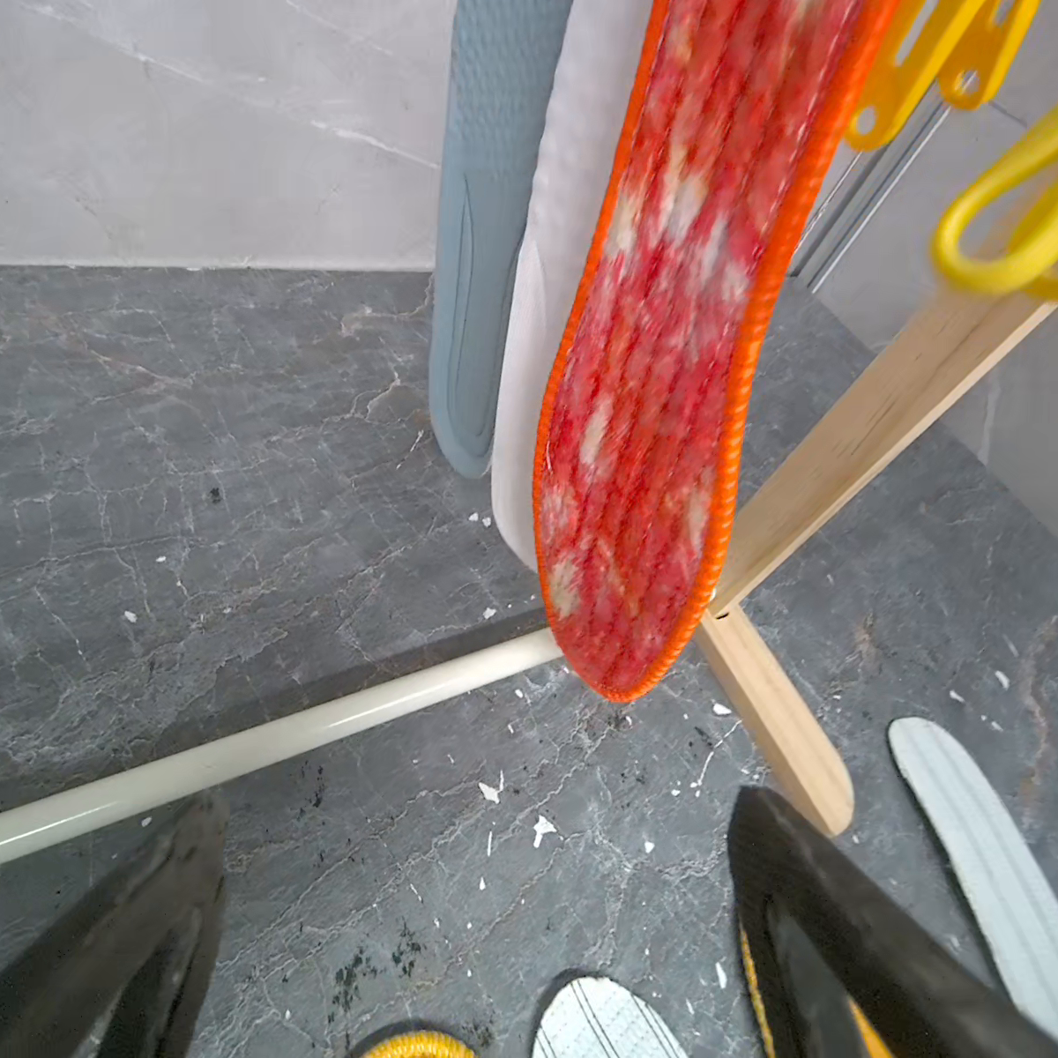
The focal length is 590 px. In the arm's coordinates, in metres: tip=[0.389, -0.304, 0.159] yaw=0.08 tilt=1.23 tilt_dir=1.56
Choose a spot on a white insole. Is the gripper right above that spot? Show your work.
White insole: pixel (531, 367)
Spot straight below the gripper: (373, 970)
Gap right in the image ~ 0.020 m
Gap up in the image ~ 0.145 m
Image right, in the arm's axes = (cos(yaw), sin(yaw)) = (cos(0.08), sin(0.08)) = (0.997, 0.080)
Image up, in the arm's axes = (-sin(yaw), cos(yaw)) = (-0.080, 0.997)
Move = gap right * image right + gap up * image up = 0.020 * (0.997, 0.080) + 0.145 * (-0.080, 0.997) = (0.008, 0.146) m
Goal = tip + move = (0.389, -0.304) + (0.008, 0.146) = (0.397, -0.158) m
Length of the move = sqrt(0.008**2 + 0.146**2) = 0.146 m
Lined up (within 0.02 m)? 0.146 >= 0.02, so no
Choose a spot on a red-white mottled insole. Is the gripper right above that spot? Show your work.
Red-white mottled insole: pixel (654, 367)
Spot straight below the gripper: (373, 970)
Gap right in the image ~ 0.043 m
Gap up in the image ~ 0.109 m
Image right, in the arm's axes = (cos(yaw), sin(yaw)) = (cos(0.08), sin(0.08)) = (0.997, 0.080)
Image up, in the arm's axes = (-sin(yaw), cos(yaw)) = (-0.080, 0.997)
Move = gap right * image right + gap up * image up = 0.043 * (0.997, 0.080) + 0.109 * (-0.080, 0.997) = (0.034, 0.112) m
Goal = tip + move = (0.389, -0.304) + (0.034, 0.112) = (0.423, -0.192) m
Length of the move = sqrt(0.034**2 + 0.112**2) = 0.117 m
Lined up (within 0.02 m)? 0.117 >= 0.02, so no
